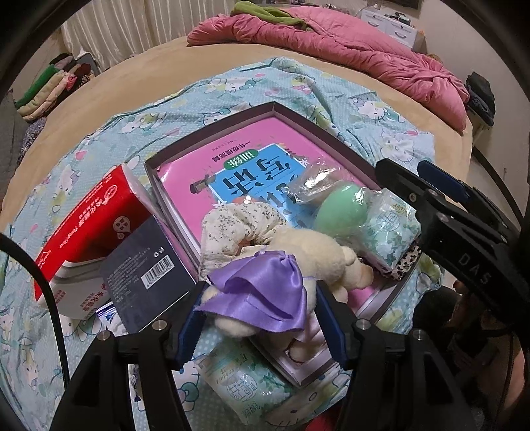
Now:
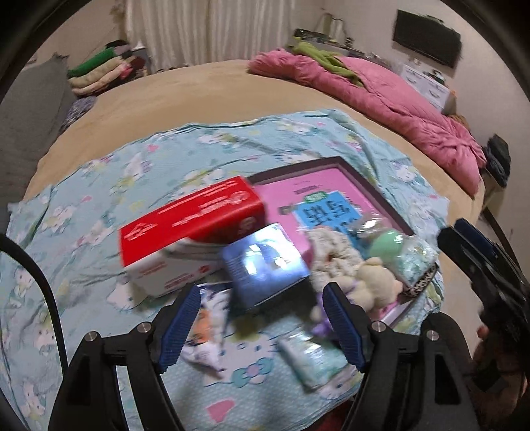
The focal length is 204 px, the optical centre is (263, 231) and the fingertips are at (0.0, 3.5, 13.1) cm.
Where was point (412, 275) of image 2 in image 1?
[392, 250]
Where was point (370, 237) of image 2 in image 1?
[315, 200]
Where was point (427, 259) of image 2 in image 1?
[413, 222]
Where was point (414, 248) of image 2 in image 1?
[391, 207]
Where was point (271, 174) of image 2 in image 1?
[180, 145]
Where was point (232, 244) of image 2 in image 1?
[111, 254]
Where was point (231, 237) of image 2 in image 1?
[108, 246]
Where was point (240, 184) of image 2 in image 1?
[114, 177]
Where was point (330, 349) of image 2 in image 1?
[260, 378]
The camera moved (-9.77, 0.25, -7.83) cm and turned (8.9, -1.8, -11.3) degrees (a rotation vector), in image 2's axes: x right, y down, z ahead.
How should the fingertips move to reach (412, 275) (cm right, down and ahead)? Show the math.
Match in image 1: (392, 250)
Lens distortion: too large to triangulate
Estimated depth ≈ 22.4 cm
Right of the camera ≈ 21.0 cm
Down from the camera ≈ 6.0 cm
From the fingertips = (right, down, depth) - fingertips = (21.0, 6.0, 22.4) - (0.0, 3.5, 13.1) = (21.0, 2.5, 9.3) cm
Between the fingers? no
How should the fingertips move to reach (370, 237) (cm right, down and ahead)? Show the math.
Match in image 1: (315, 200)
Lens distortion: too large to triangulate
Estimated depth ≈ 26.8 cm
Right of the camera ≈ 15.7 cm
Down from the camera ≈ 0.8 cm
From the fingertips = (right, down, depth) - fingertips = (15.7, 0.8, 26.8) - (0.0, 3.5, 13.1) = (15.7, -2.7, 13.7) cm
Between the fingers? no
